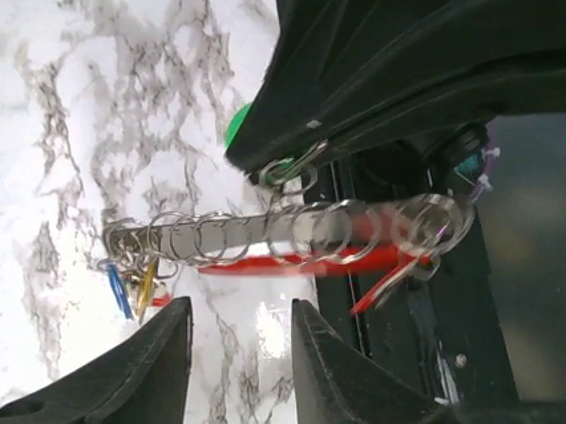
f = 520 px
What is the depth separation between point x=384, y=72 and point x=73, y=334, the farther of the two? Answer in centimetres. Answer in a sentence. The range offset of point x=73, y=334 beyond point x=384, y=72 is 22.7 centimeters.
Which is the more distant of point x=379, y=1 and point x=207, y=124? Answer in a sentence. Of point x=379, y=1 and point x=207, y=124, the camera is farther from point x=207, y=124.
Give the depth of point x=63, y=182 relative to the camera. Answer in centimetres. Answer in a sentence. From the lens, point x=63, y=182 is about 40.1 centimeters away.
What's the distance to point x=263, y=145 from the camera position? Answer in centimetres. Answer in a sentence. Relative to the camera, point x=263, y=145 sits at a depth of 16.4 centimeters.
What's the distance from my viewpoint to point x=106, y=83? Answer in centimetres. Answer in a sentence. In this image, the depth of point x=106, y=83 is roughly 44.3 centimeters.
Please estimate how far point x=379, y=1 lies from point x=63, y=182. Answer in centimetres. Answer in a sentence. Point x=63, y=182 lies at a distance from point x=379, y=1 of about 32.1 centimeters.
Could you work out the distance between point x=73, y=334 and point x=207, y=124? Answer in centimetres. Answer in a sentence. The distance of point x=73, y=334 from point x=207, y=124 is about 20.5 centimeters.
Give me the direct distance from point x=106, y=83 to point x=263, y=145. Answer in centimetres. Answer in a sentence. Point x=106, y=83 and point x=263, y=145 sit about 32.6 centimeters from each other.
